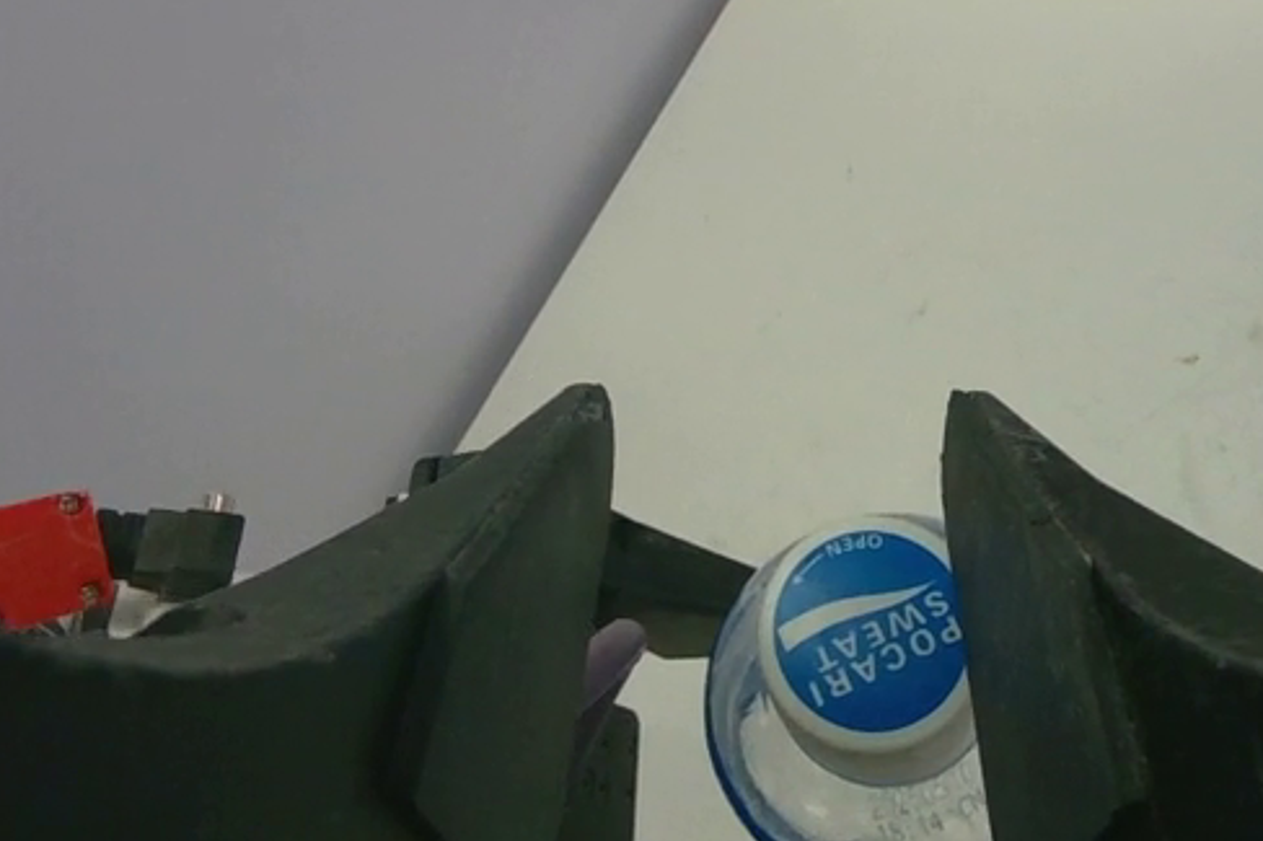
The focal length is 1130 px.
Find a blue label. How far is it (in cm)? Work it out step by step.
Position in the image: (868, 630)
Opposite edges: (869, 529), (869, 731)
Span in pixels = 731 − 529 = 202 px
Real span ≈ 3.1 cm
Depth = focal length × real span / span in pixels = 1130 × 3.1 / 202 = 17.3 cm
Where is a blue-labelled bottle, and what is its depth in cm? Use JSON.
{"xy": [837, 692], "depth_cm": 17.2}
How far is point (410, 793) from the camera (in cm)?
7.1
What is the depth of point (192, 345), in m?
0.62
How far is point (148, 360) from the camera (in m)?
0.60
